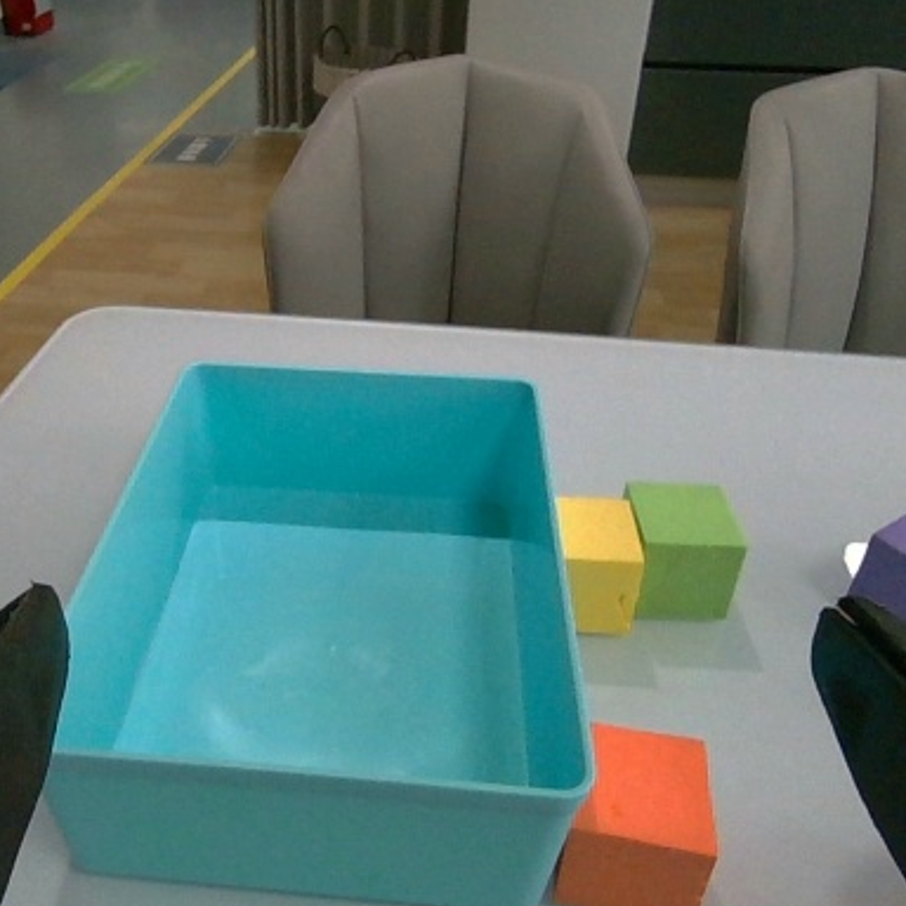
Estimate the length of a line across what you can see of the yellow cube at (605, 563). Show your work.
True span ≈ 8.2 cm
Opposite edges: (596, 499), (615, 634)
Span in pixels = sqrt((615 - 596)^2 + (634 - 499)^2) = 136 px
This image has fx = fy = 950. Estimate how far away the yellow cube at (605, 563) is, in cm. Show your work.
Depth = focal length * true span / span in pixels = 950 * 8.2 / 136 = 57.3 cm
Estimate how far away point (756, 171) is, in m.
0.997
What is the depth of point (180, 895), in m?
0.431
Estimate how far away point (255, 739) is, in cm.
50.2
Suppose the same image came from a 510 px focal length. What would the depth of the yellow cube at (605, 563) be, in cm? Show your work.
Depth = focal length * true span / span in pixels = 510 * 8.2 / 136 = 30.8 cm
